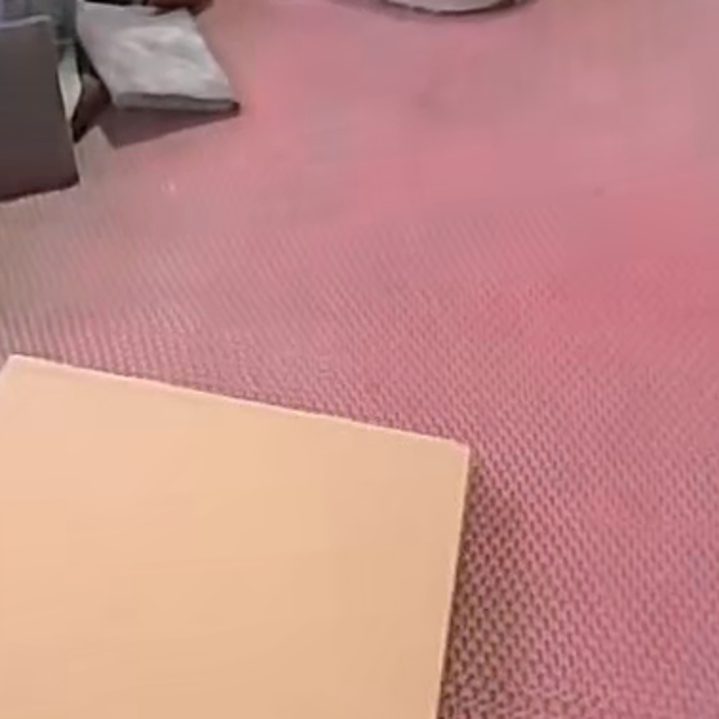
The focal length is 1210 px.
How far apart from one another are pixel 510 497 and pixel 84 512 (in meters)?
0.206

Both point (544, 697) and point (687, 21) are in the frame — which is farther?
point (687, 21)

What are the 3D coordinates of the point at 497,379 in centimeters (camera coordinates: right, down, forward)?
(7.3, 1.0, 65.5)

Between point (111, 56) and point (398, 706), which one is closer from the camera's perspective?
point (398, 706)

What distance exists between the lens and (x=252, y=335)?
0.671 meters

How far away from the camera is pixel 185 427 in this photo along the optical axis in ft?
2.006

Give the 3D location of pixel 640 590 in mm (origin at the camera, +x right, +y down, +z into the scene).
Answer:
(130, 106, 590)

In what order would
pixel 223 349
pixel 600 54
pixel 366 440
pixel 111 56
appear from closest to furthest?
1. pixel 366 440
2. pixel 223 349
3. pixel 111 56
4. pixel 600 54

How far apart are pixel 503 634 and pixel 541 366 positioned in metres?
0.161

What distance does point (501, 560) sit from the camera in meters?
0.585

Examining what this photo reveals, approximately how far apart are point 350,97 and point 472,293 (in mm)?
183

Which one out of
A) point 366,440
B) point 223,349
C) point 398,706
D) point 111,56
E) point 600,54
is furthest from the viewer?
point 600,54

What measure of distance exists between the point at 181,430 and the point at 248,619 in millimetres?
106

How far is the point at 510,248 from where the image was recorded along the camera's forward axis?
0.722 meters

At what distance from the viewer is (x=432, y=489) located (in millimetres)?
573

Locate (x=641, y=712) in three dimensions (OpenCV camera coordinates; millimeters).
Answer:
(120, 149, 548)

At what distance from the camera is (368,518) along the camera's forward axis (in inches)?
22.55

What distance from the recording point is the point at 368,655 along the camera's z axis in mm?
533

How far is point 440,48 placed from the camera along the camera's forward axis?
33.12 inches

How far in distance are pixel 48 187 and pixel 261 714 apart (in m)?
0.365

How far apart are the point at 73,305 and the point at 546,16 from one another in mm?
421

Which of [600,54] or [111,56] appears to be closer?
[111,56]

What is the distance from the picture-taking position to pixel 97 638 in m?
0.544
